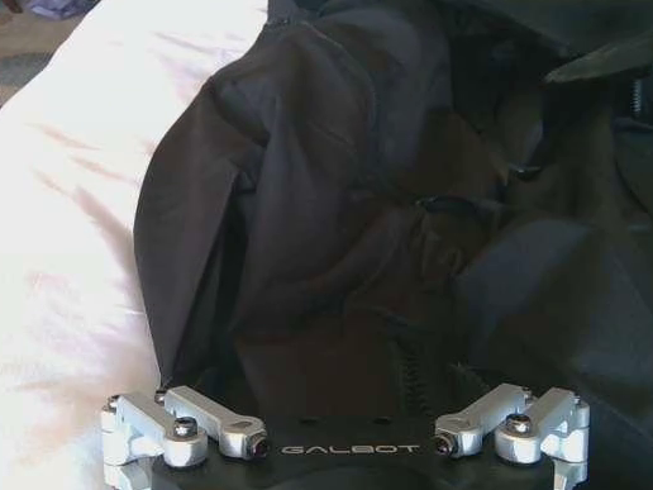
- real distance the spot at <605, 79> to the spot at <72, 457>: 32.0 cm.
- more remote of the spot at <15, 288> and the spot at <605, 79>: The spot at <605, 79>.
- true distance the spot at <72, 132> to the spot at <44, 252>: 12.1 cm.
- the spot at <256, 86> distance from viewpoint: 26.9 cm.
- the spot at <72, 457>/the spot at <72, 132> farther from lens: The spot at <72, 132>.
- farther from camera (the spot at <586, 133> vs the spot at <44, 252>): The spot at <586, 133>.
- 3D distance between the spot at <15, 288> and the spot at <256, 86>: 15.3 cm.
